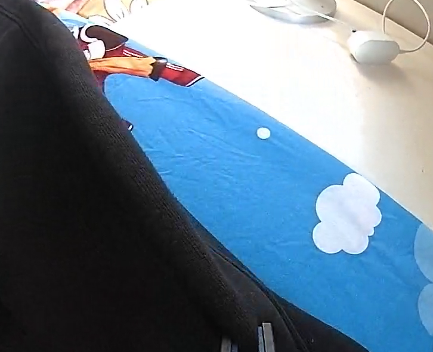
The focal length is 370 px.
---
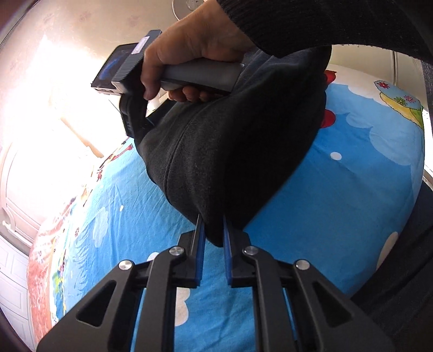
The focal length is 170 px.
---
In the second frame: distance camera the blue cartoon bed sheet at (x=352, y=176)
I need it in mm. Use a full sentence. The blue cartoon bed sheet at (x=352, y=176) appears at a camera distance of 111 mm.
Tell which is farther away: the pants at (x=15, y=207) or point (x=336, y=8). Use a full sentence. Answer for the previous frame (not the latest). Between the pants at (x=15, y=207) and point (x=336, y=8), the one lying at greater depth is point (x=336, y=8).
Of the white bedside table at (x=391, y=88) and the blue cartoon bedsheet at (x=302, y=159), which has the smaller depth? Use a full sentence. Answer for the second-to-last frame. Between the white bedside table at (x=391, y=88) and the blue cartoon bedsheet at (x=302, y=159), the one more in the foreground is the blue cartoon bedsheet.
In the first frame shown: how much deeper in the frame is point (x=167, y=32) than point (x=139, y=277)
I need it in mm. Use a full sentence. Subtracting the depth of point (x=139, y=277) from that of point (x=167, y=32) gives 329 mm.
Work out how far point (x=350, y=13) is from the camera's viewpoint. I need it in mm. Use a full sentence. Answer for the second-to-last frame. The camera is separated from point (x=350, y=13) by 541 mm.
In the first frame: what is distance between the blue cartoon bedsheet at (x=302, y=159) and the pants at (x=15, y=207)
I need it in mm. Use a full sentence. The real-world distance between the blue cartoon bedsheet at (x=302, y=159) and the pants at (x=15, y=207) is approximately 239 mm.
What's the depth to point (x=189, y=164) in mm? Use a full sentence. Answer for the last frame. Along the camera's viewing axis, point (x=189, y=164) is 118 mm out.
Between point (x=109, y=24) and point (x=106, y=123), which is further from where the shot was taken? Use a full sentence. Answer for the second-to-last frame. Between point (x=106, y=123) and point (x=109, y=24), the greater distance from the camera belongs to point (x=109, y=24).
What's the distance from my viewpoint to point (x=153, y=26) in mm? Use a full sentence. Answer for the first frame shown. The camera is separated from point (x=153, y=26) by 495 mm.
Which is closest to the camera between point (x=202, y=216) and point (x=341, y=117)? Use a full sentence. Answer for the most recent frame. When point (x=202, y=216) and point (x=341, y=117) are compared by distance to the camera, the closer is point (x=202, y=216).
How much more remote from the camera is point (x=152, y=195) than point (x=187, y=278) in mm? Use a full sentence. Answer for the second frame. The depth gap between point (x=187, y=278) and the farther point (x=152, y=195) is 168 mm.
